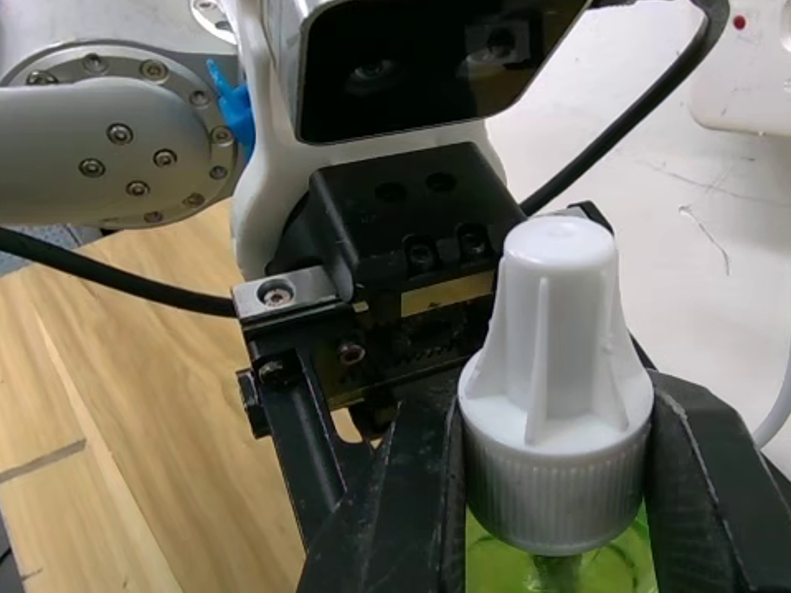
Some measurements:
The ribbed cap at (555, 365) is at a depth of 8cm.
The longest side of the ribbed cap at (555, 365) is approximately 4cm.
